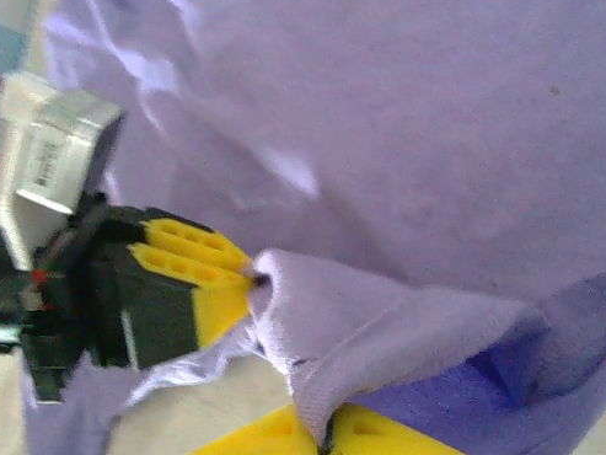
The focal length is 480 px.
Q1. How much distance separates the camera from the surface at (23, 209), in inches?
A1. 8.0 in

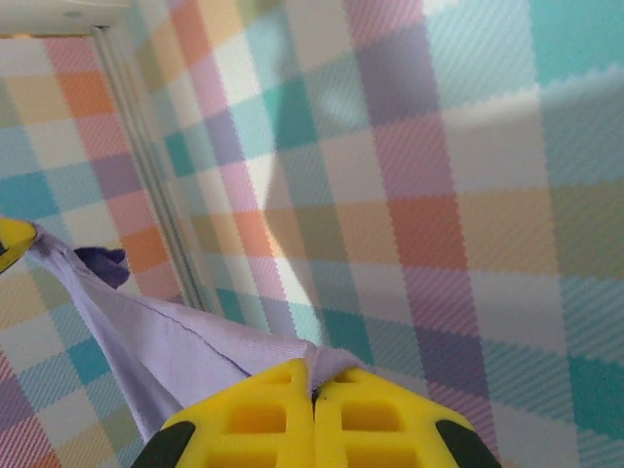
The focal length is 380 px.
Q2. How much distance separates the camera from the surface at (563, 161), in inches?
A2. 12.8 in

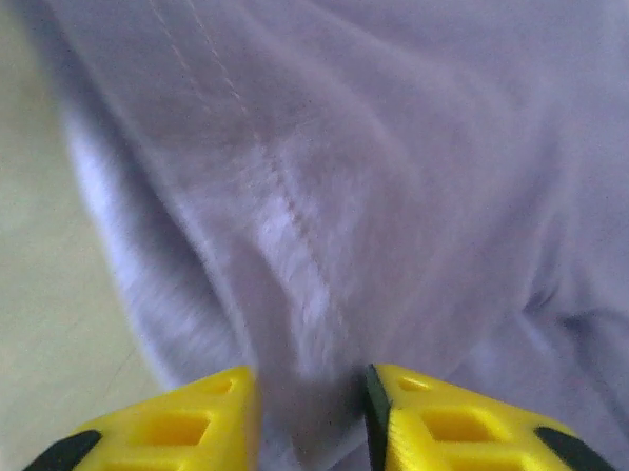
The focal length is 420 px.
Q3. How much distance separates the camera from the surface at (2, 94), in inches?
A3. 4.7 in

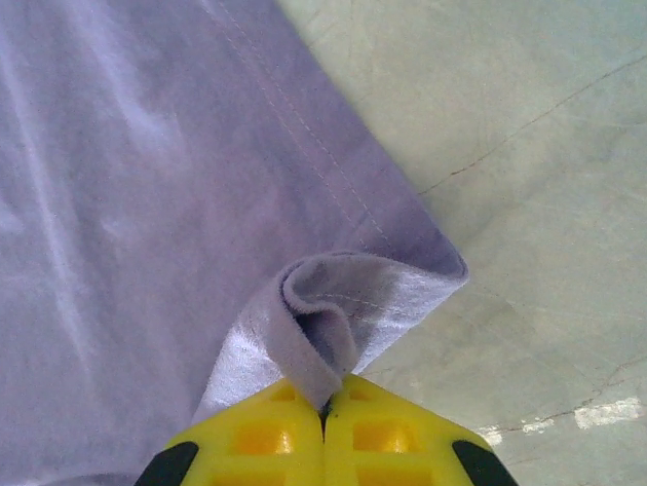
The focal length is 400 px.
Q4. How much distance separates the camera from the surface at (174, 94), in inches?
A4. 6.0 in

